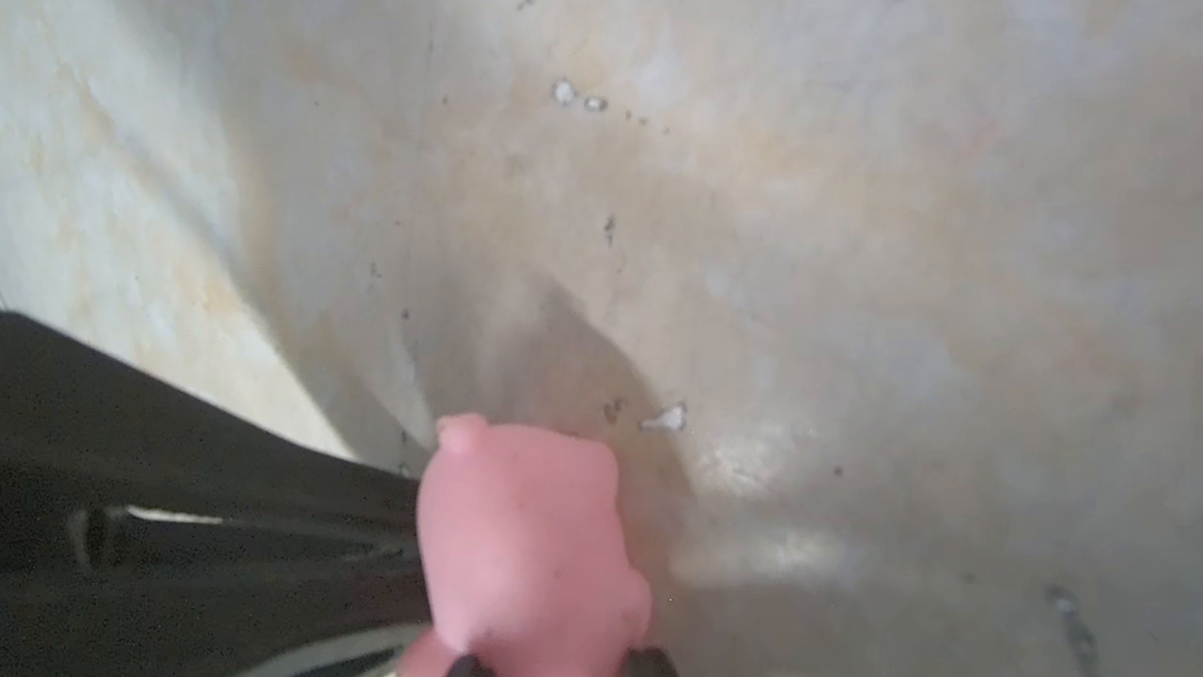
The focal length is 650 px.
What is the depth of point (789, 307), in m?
0.08
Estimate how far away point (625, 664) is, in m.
0.09
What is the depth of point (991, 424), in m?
0.07
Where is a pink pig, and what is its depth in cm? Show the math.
Position in the image: (540, 598)
Opposite edges: (424, 571), (650, 598)
Apparent size = sqrt((650 - 424)^2 + (598 - 571)^2) = 228 px
Actual size: about 3.2 cm
Depth = focal length * actual size / apparent size = 650 * 3.2 / 228 = 9.1 cm
